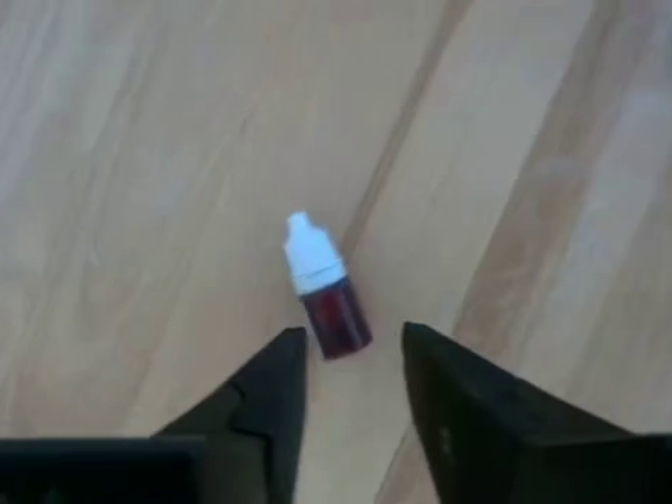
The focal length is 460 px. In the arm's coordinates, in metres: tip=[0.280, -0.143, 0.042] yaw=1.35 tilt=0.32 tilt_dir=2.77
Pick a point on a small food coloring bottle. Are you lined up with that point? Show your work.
Small food coloring bottle: at (325, 291)
Spot straight below the gripper: (335, 310)
Gap right in the image ≈ -0.002 m
Gap up in the image ≈ 0.006 m
Image right, in the arm's axes = (cos(yaw), sin(yaw)) = (cos(1.35), sin(1.35)) = (0.219, 0.976)
Image up, in the arm's axes = (-sin(yaw), cos(yaw)) = (-0.976, 0.219)
Move = gap right × image right + gap up × image up = -0.002 × (0.219, 0.976) + 0.006 × (-0.976, 0.219) = (-0.006, -0.001) m
Target = tip + move = (0.280, -0.143) + (-0.006, -0.001) = (0.274, -0.144) m
Distance to move = √((-0.006)² + (-0.001)²) = 0.006 m
Lined up (within 0.02 m)? 0.006 < 0.02, so yes
